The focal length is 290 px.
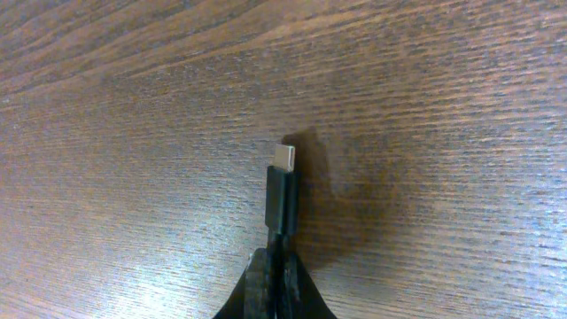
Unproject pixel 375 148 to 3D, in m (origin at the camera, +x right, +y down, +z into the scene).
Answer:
(0.025, -0.003, 0.077)

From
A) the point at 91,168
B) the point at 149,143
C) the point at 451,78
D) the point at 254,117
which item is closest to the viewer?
the point at 451,78

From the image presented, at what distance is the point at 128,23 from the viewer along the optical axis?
10.3cm

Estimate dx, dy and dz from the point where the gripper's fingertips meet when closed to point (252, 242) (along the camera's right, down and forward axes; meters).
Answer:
(-0.010, -0.004, 0.011)

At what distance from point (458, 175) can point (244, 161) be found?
0.205 ft

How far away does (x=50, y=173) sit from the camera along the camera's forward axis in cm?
15.8

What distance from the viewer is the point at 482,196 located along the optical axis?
0.226 ft

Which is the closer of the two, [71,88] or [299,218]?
[299,218]

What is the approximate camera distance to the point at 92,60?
0.384 feet

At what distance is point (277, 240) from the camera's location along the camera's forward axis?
8.8cm

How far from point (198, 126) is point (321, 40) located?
52 mm

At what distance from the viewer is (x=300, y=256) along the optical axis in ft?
0.321

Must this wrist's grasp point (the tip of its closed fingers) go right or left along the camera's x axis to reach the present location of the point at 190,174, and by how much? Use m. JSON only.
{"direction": "left", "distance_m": 0.035}

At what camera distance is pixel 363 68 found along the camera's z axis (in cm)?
7.3

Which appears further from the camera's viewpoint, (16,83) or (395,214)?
(16,83)

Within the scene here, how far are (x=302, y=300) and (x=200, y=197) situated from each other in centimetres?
6.4

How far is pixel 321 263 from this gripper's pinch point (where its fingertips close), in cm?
1.4

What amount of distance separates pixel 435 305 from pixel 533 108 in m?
0.058

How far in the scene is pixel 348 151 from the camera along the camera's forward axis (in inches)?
3.17

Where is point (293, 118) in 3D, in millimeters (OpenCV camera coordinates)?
(4, -12, 85)

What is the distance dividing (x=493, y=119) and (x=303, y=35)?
50mm

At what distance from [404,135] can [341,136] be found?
0.053 feet

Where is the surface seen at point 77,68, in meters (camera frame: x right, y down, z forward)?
(-0.088, -0.039, 0.123)

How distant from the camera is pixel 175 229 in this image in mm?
123

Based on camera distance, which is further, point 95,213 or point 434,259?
point 95,213

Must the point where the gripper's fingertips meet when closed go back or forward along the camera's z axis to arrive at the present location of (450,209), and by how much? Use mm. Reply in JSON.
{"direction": "back", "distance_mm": 22}

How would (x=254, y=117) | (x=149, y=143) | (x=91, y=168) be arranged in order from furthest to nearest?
1. (x=91, y=168)
2. (x=149, y=143)
3. (x=254, y=117)
